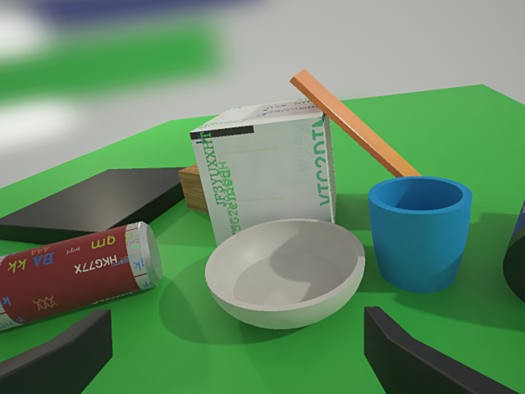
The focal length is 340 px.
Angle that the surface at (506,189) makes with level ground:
0 degrees
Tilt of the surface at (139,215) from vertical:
1 degree
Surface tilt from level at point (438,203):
87 degrees
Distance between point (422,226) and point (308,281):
8.5 centimetres
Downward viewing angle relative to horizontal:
22 degrees
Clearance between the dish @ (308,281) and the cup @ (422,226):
0.9 centimetres
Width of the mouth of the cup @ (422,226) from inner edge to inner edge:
5.1 centimetres
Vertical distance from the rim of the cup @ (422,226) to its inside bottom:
5.2 centimetres
